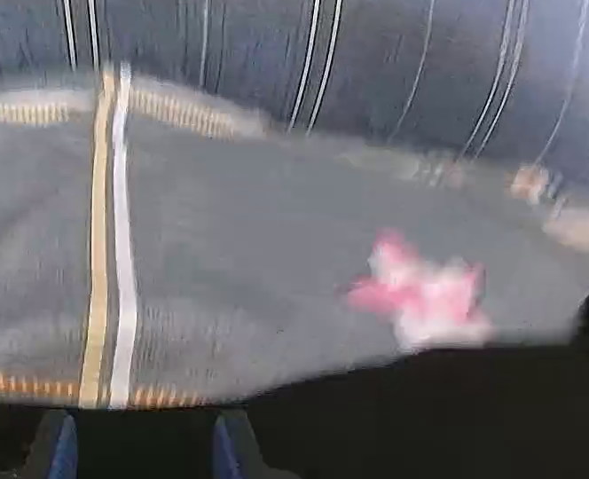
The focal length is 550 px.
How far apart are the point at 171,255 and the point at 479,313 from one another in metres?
0.171

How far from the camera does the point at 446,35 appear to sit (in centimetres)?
36.6

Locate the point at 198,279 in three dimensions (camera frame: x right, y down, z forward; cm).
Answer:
(-4.1, 1.7, 23.2)

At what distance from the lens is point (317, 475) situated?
0.177 meters

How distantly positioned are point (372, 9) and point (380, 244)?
0.158m

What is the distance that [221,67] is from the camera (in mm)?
336

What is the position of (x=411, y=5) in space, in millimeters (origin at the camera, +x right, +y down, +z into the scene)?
(88, -158, 346)

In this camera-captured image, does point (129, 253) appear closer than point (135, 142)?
Yes

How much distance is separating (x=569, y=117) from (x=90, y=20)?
1.297ft

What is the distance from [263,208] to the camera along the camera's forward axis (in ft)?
0.941

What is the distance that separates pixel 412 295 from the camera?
0.280 m

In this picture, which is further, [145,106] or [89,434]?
[145,106]

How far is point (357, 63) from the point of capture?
0.360 meters

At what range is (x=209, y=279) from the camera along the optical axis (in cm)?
23.4

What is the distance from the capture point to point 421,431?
0.206 m

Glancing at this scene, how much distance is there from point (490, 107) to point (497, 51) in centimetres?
4.7

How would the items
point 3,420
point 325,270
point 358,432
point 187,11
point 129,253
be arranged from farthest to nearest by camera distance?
point 187,11
point 325,270
point 129,253
point 358,432
point 3,420
